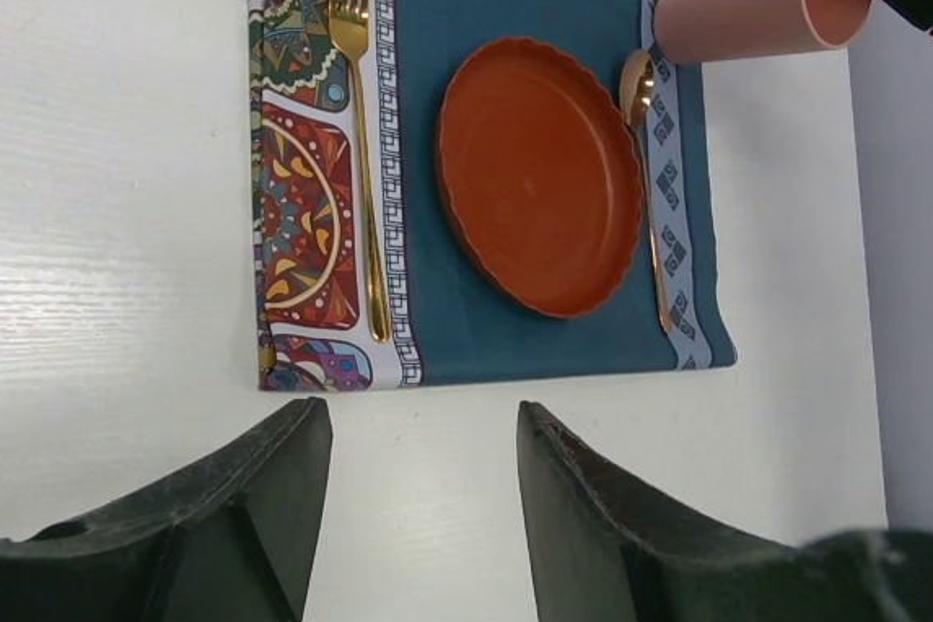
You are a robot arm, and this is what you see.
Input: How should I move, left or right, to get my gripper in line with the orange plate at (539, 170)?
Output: right
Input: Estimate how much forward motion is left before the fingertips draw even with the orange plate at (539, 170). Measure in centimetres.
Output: 26.7
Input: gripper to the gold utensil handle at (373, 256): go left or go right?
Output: left
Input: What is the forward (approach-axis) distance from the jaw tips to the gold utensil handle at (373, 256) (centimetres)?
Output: 16.1
